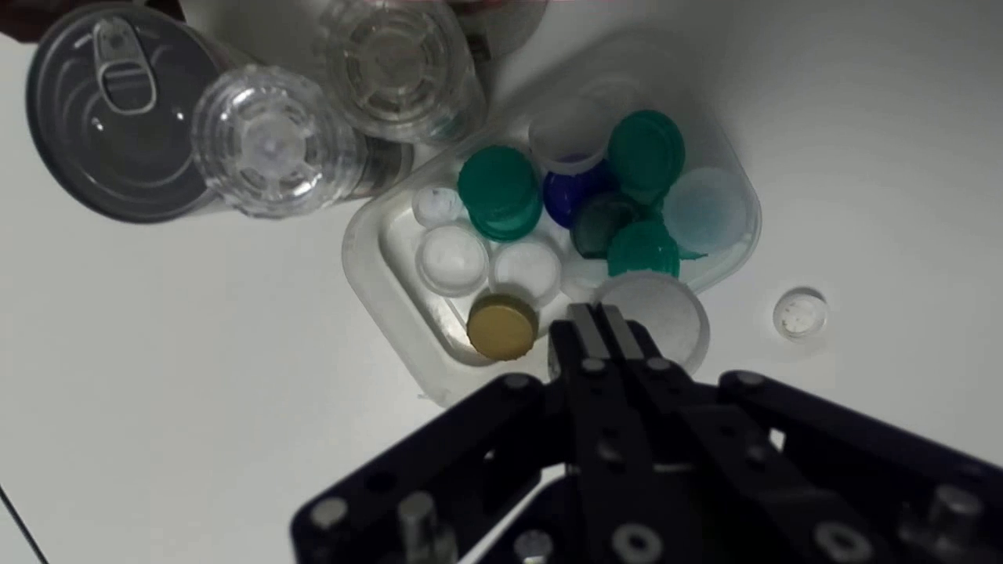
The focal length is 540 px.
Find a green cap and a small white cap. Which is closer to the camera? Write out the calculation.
Green cap: pixel (646, 142), depth ≈ 27.1 cm
Small white cap: pixel (450, 257), depth ≈ 29.9 cm
Depths: 27.1 < 29.9
Answer: green cap
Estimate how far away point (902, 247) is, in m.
0.29
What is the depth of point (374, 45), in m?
0.16
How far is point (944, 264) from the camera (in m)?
0.29
